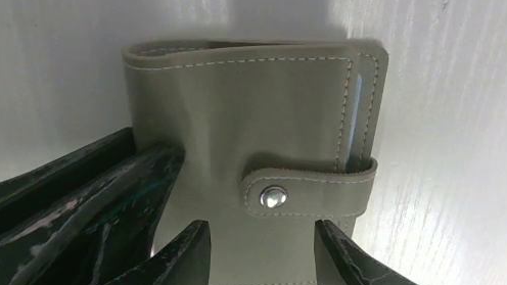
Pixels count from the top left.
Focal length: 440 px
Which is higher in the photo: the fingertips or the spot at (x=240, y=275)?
the fingertips

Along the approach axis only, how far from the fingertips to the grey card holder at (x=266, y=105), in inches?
approx. 1.1 in

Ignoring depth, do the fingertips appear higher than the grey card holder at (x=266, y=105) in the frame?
no

